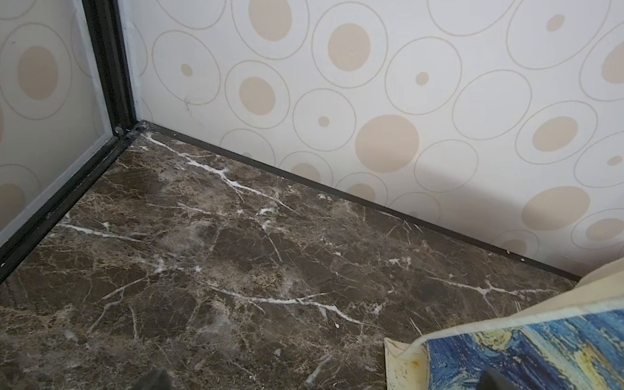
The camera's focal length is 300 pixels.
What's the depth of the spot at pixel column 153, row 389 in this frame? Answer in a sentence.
In camera coordinates, the spot at pixel column 153, row 389 has a depth of 8.5 cm.

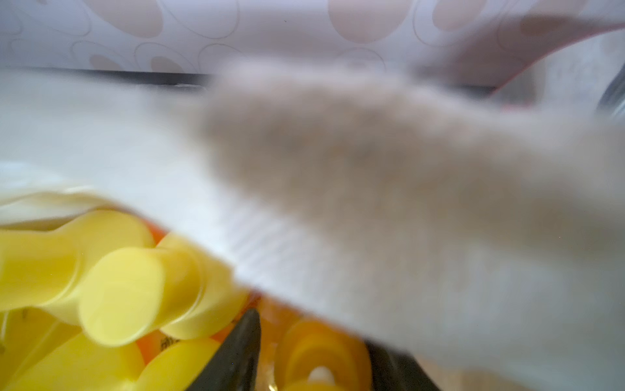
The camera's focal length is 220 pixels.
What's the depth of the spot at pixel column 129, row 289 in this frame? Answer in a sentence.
In camera coordinates, the spot at pixel column 129, row 289 has a depth of 6.8 cm.

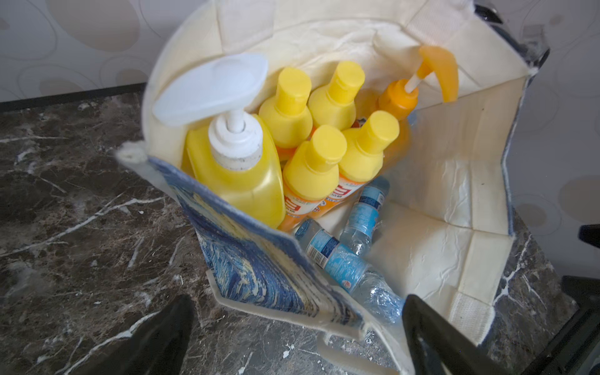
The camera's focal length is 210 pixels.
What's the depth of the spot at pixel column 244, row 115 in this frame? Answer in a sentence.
In camera coordinates, the spot at pixel column 244, row 115 has a depth of 13.4 cm.

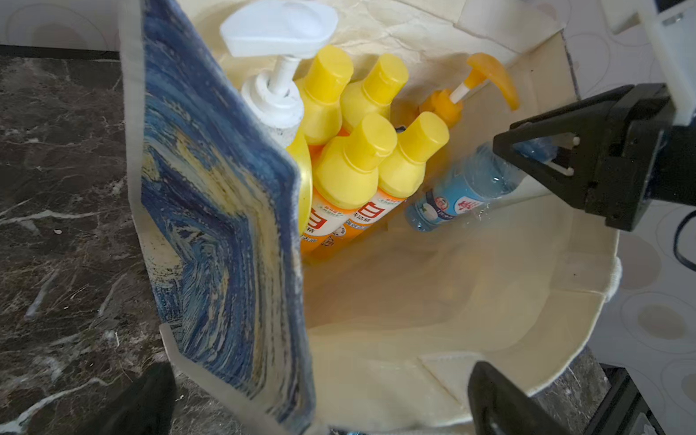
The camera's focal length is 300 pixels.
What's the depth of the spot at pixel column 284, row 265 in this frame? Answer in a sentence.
In camera coordinates, the spot at pixel column 284, row 265 has a depth of 9.4 cm.

